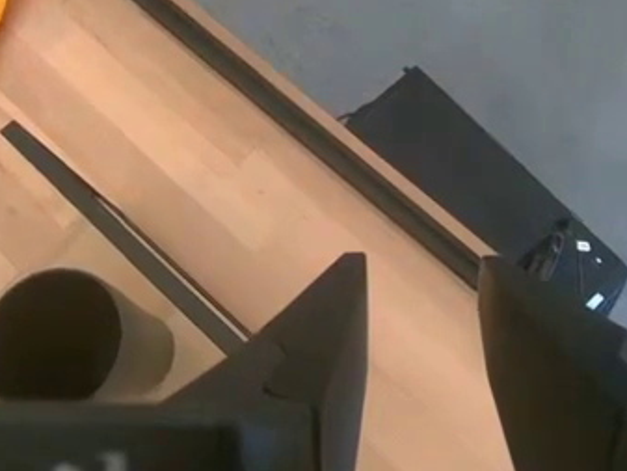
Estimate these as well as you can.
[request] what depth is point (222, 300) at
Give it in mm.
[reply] 503 millimetres.
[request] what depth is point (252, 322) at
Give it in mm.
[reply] 497 millimetres.
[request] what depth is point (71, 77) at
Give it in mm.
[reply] 567 millimetres.
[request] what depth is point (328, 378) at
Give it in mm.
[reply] 69 millimetres.
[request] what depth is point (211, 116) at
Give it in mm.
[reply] 548 millimetres.
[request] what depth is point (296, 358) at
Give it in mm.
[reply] 71 millimetres.
